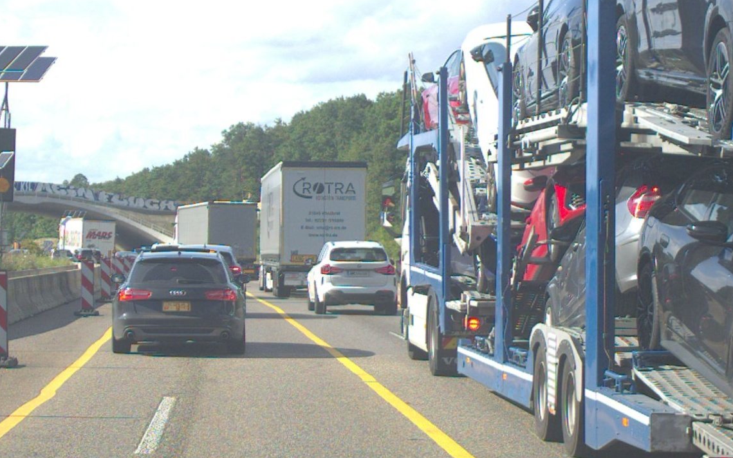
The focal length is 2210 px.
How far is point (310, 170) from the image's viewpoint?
213 ft

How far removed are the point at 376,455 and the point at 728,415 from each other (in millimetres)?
3835

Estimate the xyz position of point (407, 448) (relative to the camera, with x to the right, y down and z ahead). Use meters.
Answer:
(0.31, 1.64, 16.63)

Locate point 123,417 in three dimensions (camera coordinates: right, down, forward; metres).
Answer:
(-2.12, 1.63, 19.14)

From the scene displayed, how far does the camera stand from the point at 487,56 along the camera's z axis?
2548 cm

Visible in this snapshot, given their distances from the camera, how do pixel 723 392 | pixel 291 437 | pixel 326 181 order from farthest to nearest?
pixel 326 181 → pixel 291 437 → pixel 723 392

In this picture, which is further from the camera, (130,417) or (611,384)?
(130,417)

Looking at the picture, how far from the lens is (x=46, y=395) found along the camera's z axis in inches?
854

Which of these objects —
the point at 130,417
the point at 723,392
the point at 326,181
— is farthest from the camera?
the point at 326,181

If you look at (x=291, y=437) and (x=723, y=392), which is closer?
(x=723, y=392)

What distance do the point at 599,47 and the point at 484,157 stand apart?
20.5 ft

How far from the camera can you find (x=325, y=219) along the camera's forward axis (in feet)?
213

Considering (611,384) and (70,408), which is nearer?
(611,384)

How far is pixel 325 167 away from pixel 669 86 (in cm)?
5009

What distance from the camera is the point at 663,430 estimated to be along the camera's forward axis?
42.8ft

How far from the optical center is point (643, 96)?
14251mm

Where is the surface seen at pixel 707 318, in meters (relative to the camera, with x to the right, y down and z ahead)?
(2.07, 0.54, 13.50)

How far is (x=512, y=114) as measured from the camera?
23.7m

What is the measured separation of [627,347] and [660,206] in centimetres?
202

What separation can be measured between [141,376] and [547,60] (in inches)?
268

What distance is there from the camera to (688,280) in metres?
14.2

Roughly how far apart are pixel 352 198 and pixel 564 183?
148ft

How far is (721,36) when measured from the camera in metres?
14.4
